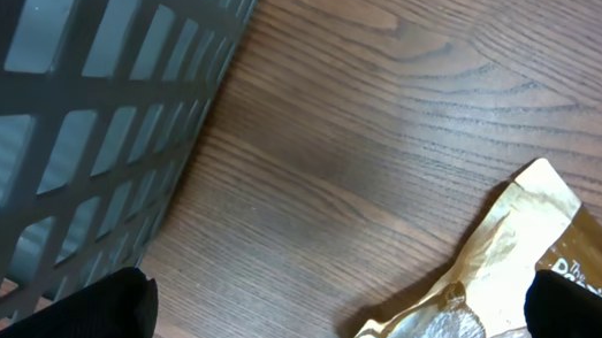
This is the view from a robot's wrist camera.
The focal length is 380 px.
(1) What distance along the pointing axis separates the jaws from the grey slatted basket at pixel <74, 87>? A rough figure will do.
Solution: 23 mm forward.
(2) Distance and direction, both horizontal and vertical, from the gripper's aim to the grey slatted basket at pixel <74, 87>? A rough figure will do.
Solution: Go 65 mm to the left and 47 mm up.
